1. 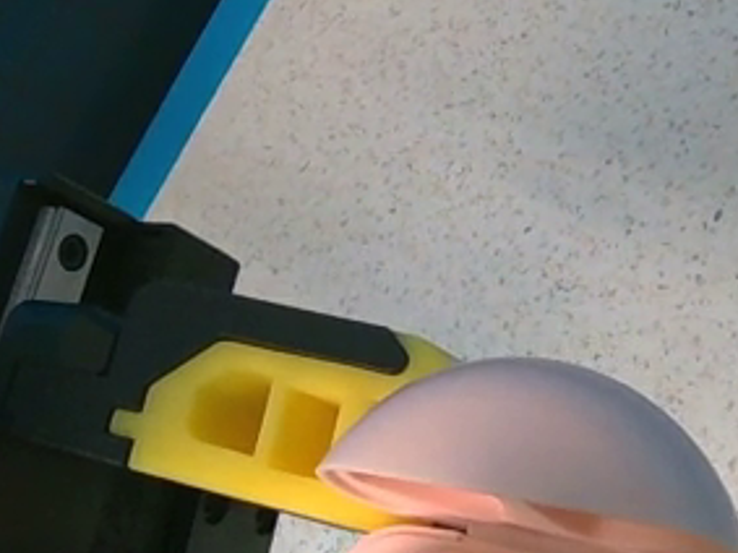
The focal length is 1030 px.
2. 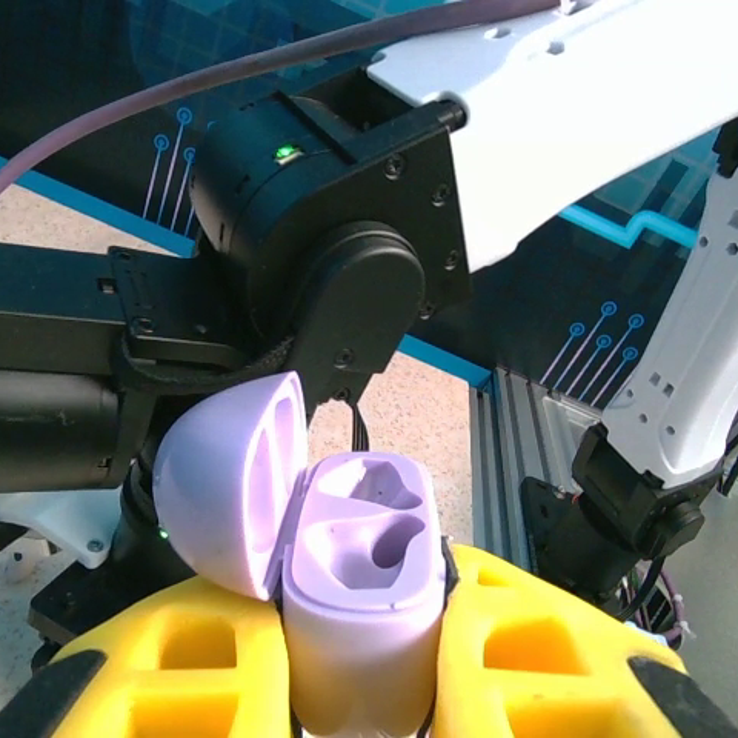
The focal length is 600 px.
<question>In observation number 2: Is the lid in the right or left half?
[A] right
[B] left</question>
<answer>[B]</answer>
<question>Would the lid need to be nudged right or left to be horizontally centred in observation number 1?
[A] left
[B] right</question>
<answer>[A]</answer>
